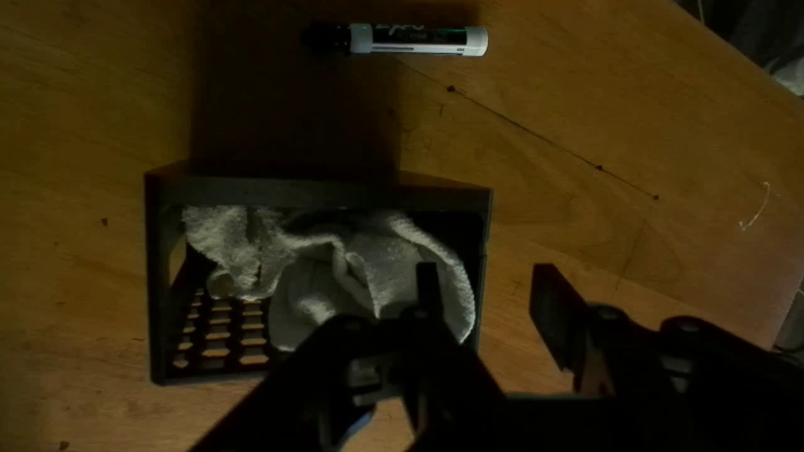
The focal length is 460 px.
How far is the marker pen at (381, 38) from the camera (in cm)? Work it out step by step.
Actual size ≈ 12.0 cm
Edge pixels: (302, 36), (487, 41)
Size in pixels = sqrt((487 - 302)^2 + (41 - 36)^2) = 185 px
Depth = focal length * actual size / size in pixels = 460 * 12.0 / 185 = 29.8 cm
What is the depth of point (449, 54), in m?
0.318
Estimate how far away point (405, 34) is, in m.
0.291
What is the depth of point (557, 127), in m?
0.356
